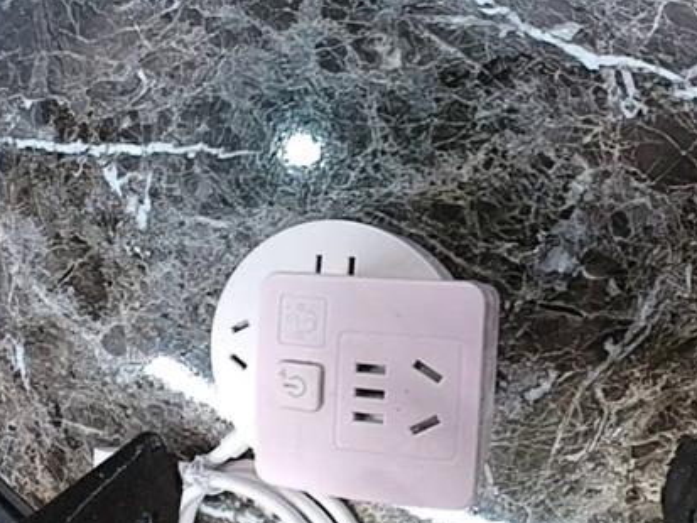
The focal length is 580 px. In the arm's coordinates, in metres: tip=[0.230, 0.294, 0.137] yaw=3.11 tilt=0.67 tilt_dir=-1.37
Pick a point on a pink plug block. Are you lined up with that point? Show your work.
Pink plug block: pixel (375, 368)
Going straight down, the gripper lands at: (453, 430)
Offset right in the image ≈ -0.020 m
Offset up in the image ≈ 0.015 m
Image right, in the arm's axes = (cos(yaw), sin(yaw)) = (cos(3.11), sin(3.11)) = (-1.000, 0.032)
Image up, in the arm's axes = (-sin(yaw), cos(yaw)) = (-0.032, -1.000)
Move = offset right × image right + offset up × image up = -0.020 × (-1.000, 0.032) + 0.015 × (-0.032, -1.000) = (0.020, -0.016) m
Goal = tip + move = (0.230, 0.294) + (0.020, -0.016) = (0.250, 0.278) m
Length of the move = √(0.020² + (-0.016)²) = 0.026 m
Lined up (within 0.02 m)? 0.026 ≥ 0.02, so no
